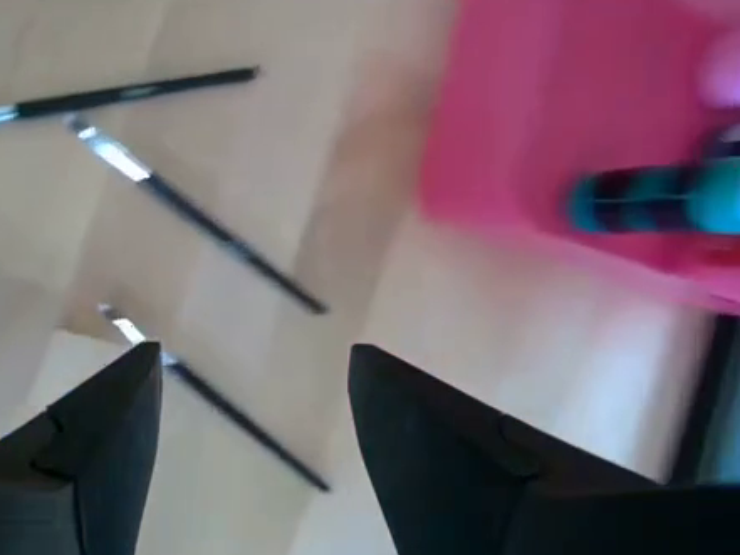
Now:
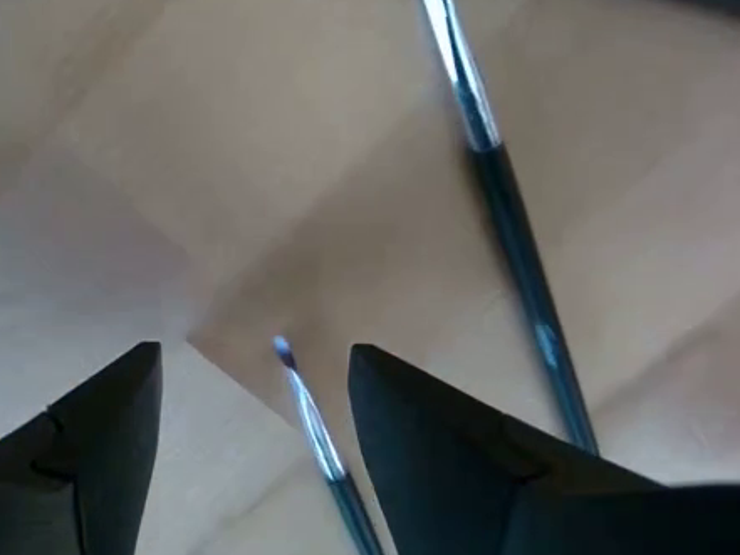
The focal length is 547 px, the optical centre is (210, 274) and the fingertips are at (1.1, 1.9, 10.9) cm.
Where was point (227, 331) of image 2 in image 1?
[74, 313]
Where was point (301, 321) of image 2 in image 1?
[112, 291]
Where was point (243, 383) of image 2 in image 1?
[94, 336]
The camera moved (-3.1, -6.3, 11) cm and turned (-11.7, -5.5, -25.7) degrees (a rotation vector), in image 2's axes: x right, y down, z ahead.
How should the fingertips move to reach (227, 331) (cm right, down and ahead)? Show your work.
Same point in image 1: (74, 313)
Lens distortion: small
Without the rotation = (74, 313) rotated by (11.7, 5.5, 25.7) degrees = (147, 153)
Shift in y = 153 − 331 = -178 px
Pixels from centre = 153 − 274 = -121 px
Depth = (focal length × move down − pixels from centre × move ahead) / shift = (547 × (-6.3) − (-121) × 11) / (-178) = (-3446.1 − (-1331)) / (-178) = -2115.1 / (-178) = 11.9 cm
Right of the camera = (x − centre x) × depth / focal length = (227 − 210) × 11.9 / 547 = 0.4 cm
Down from the camera = (y − centre y) × depth / focal length = (331 − 274) × 11.9 / 547 = 1.2 cm
Offset = (right, down, depth) − fingertips = (0.4, 1.2, 11.9) − (1.1, 1.9, 10.9) = (-0.7, -0.7, 1.0) cm
Between the fingers? maybe
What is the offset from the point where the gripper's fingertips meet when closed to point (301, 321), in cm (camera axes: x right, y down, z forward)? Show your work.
Same point in image 1: (112, 291)
Lens distortion: small
Without the rotation = (112, 291) rotated by (11.7, 5.5, 25.7) degrees = (190, 149)
Shift in y = 149 − 321 = -172 px
Pixels from centre = 149 − 274 = -125 px
Depth = (focal length × move down − pixels from centre × move ahead) / shift = (547 × (-6.3) − (-125) × 11) / (-172) = (-3446.1 − (-1375)) / (-172) = -2071.1 / (-172) = 12.0 cm
Right of the camera = (x − centre x) × depth / focal length = (301 − 210) × 12.0 / 547 = 2.0 cm
Down from the camera = (y − centre y) × depth / focal length = (321 − 274) × 12.0 / 547 = 1.0 cm
Offset = (right, down, depth) − fingertips = (2.0, 1.0, 12.0) − (1.1, 1.9, 10.9) = (0.9, -0.9, 1.1) cm
Between the fingers? maybe
